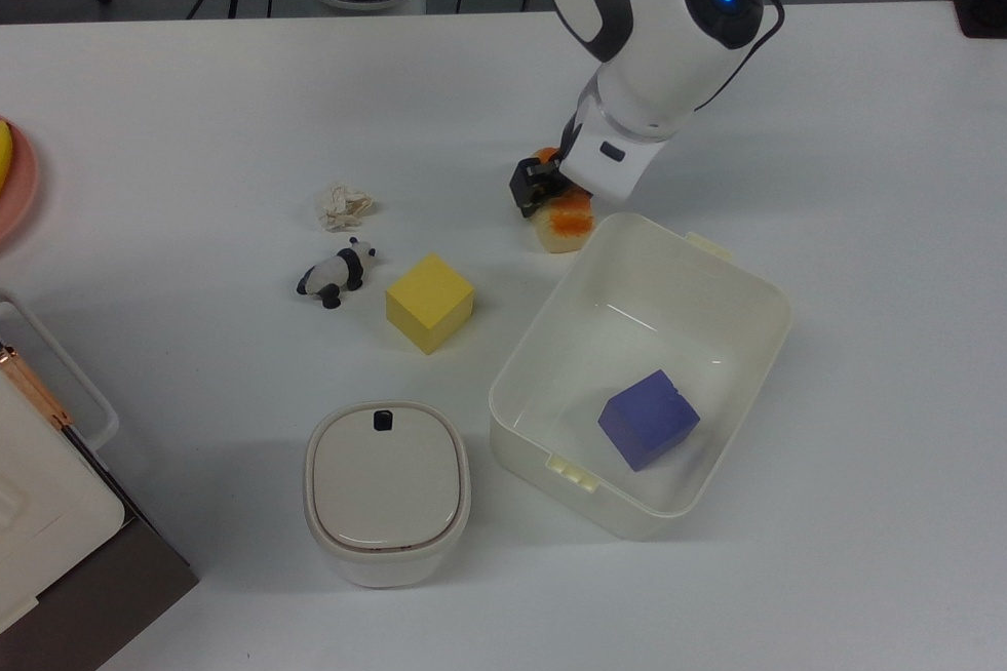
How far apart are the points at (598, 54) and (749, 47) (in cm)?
11.8
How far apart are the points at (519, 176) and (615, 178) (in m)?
0.142
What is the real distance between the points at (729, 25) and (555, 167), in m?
0.250
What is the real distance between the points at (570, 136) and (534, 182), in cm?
5.5
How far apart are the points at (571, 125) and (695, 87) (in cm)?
16.9
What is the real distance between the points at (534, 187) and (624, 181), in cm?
13.1
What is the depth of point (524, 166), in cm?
87.6
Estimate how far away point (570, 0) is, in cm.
72.2
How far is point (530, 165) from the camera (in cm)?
87.4
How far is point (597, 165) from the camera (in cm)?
77.1
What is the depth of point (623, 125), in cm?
76.3
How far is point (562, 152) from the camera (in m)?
0.865
